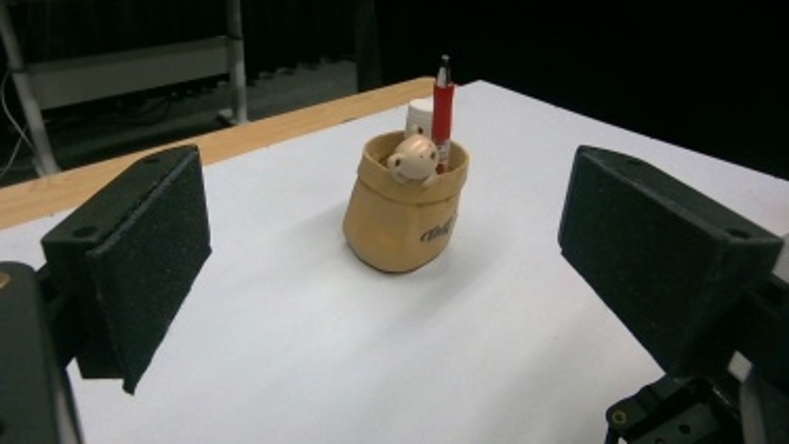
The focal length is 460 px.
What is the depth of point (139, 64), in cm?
167.5
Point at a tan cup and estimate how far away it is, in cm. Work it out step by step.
Position in the image: (400, 213)
Edges: (354, 189), (455, 216)
Size in the image = sqrt((455 - 354)^2 + (216 - 189)^2) = 105 px
True size ≈ 7.3 cm
Distance from the camera = focal length * true size / size in the image = 460 * 7.3 / 105 = 32.0 cm
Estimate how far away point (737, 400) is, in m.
0.16
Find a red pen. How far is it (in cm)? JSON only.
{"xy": [440, 123], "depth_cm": 27.1}
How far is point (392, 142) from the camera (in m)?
0.34
